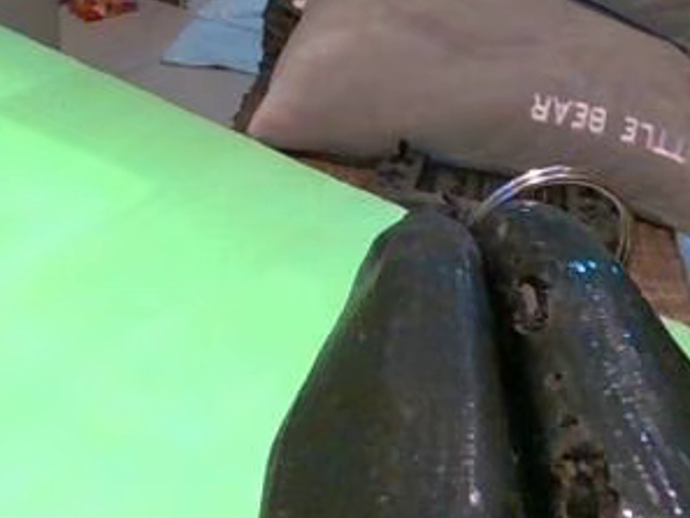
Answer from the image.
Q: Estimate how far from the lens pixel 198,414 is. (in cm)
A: 38.7
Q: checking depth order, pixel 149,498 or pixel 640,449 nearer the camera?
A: pixel 640,449
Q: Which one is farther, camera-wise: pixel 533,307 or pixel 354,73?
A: pixel 354,73
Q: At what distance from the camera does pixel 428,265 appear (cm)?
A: 7.7
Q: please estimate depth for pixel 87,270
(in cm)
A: 44.9
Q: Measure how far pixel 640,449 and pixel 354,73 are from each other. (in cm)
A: 73.1
